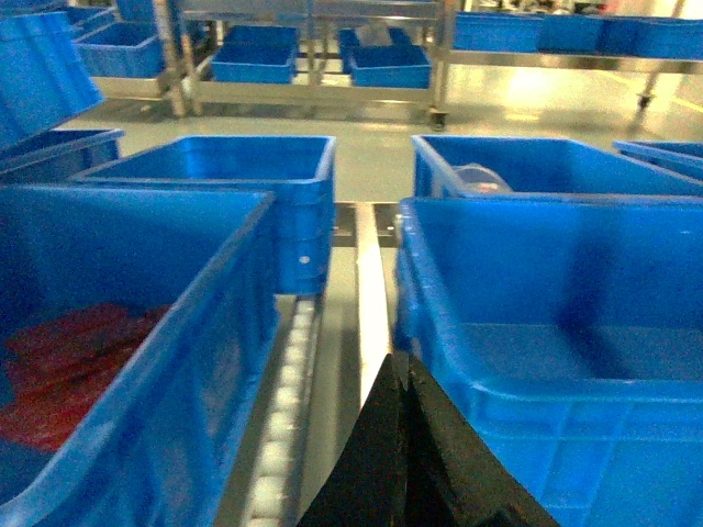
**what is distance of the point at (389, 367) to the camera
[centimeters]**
It's 9.3 cm away.

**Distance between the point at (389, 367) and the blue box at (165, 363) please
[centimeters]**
Straight line: 18.8 cm.

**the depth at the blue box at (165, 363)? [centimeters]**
Somewhere near 24.1 cm.

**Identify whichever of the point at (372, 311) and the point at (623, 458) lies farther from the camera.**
It would be the point at (372, 311).

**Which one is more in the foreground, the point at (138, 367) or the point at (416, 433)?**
The point at (416, 433) is closest.

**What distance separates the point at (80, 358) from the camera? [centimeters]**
I'd estimate 43.3 cm.

